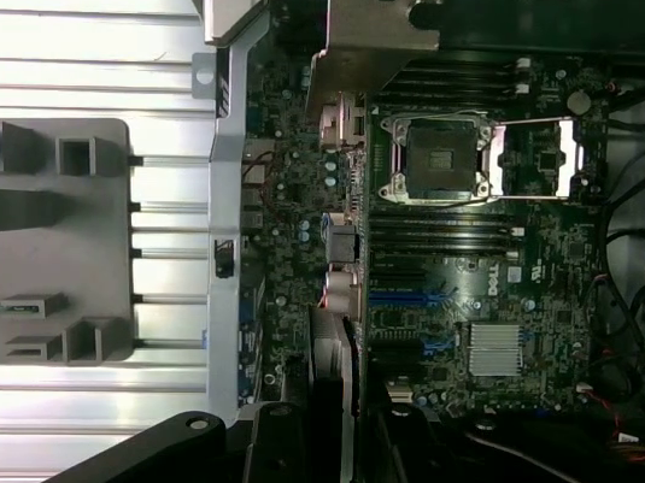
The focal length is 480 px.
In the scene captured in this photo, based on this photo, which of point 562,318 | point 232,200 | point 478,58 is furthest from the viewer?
point 562,318

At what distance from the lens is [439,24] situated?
340mm

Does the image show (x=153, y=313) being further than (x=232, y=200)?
Yes

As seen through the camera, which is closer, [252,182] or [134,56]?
[252,182]

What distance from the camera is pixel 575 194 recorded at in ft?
1.30

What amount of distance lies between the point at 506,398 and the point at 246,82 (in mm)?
341

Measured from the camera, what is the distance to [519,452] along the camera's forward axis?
0.300ft

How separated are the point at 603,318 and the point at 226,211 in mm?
354

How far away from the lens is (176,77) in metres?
0.40

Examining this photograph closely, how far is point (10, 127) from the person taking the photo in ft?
1.17

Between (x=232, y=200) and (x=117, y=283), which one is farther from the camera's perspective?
(x=117, y=283)

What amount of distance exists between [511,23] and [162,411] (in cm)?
42.2

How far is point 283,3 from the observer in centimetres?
30.1

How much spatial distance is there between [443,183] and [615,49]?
0.17 metres

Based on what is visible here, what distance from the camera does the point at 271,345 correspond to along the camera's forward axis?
40.1 cm

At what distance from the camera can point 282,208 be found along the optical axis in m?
0.39

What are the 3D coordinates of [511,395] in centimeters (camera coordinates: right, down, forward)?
(16.4, 13.4, 41.6)

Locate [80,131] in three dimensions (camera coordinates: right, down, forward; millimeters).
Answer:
(-204, -92, 390)

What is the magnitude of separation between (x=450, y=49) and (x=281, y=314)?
25.9cm

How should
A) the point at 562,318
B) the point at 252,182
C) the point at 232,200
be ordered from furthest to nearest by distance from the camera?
the point at 562,318 → the point at 252,182 → the point at 232,200

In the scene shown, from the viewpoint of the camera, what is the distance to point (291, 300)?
398 millimetres

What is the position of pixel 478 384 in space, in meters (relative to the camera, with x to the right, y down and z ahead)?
(0.134, 0.123, 0.413)

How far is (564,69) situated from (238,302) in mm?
337
